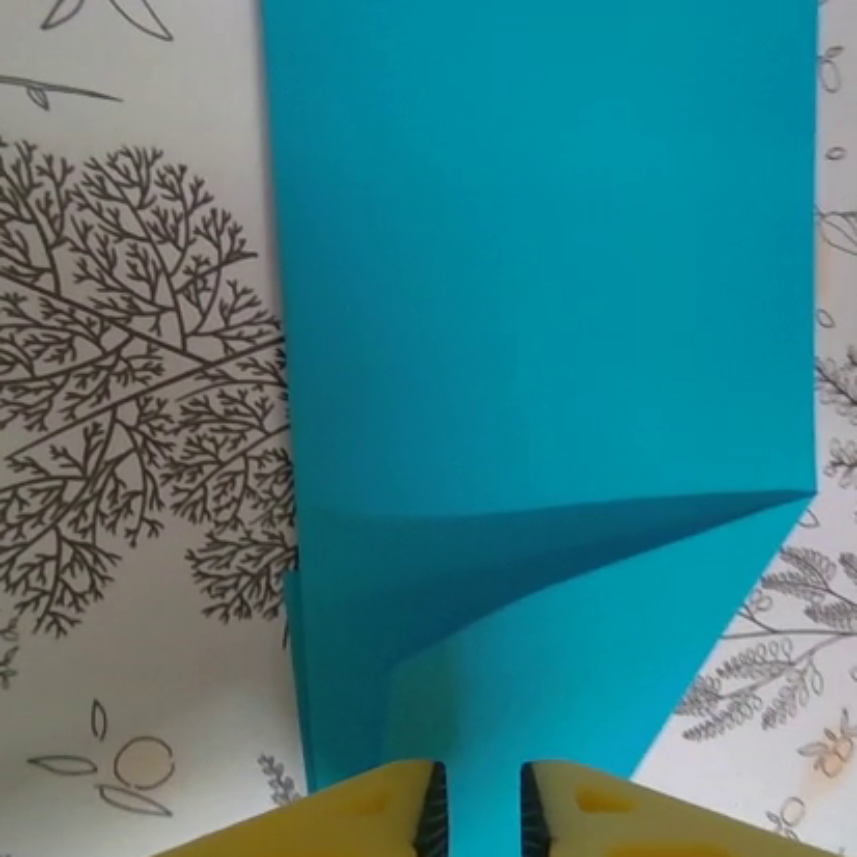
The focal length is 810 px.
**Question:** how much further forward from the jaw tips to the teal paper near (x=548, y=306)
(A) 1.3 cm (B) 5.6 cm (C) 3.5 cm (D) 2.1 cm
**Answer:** (B)

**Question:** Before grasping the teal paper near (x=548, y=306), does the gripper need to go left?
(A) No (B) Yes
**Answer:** (A)

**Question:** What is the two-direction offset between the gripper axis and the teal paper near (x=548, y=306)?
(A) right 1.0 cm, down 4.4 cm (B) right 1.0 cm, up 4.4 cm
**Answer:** (B)

